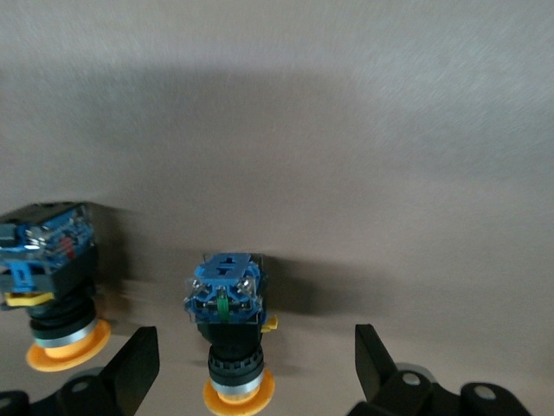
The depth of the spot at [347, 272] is 0.17 m.
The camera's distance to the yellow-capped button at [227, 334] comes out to 0.16 m.
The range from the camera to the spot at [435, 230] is 0.16 m.
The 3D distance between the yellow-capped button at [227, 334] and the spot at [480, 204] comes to 0.14 m.
